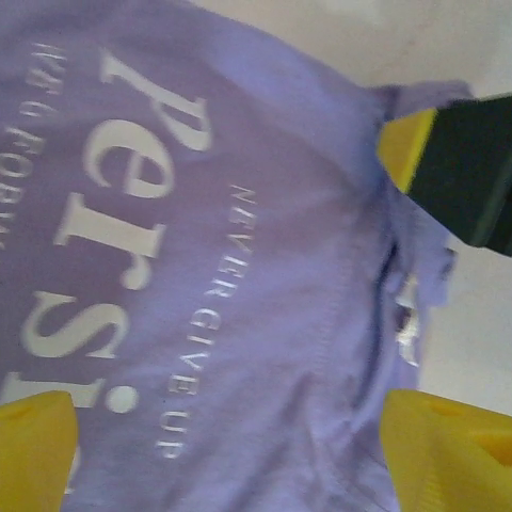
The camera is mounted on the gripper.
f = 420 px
Prompt: In this wrist-cam shot, is the purple t-shirt @ x=143, y=216 on the left or the right side of the fingers?
Response: left

Prompt: How far off is the purple t-shirt @ x=143, y=216 from whoever took this picture?
Response: 166 mm

